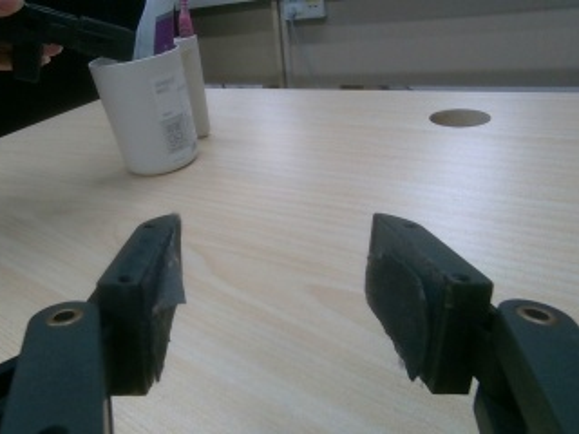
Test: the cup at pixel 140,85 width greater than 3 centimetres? yep
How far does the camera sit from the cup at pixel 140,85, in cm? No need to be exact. about 30 centimetres
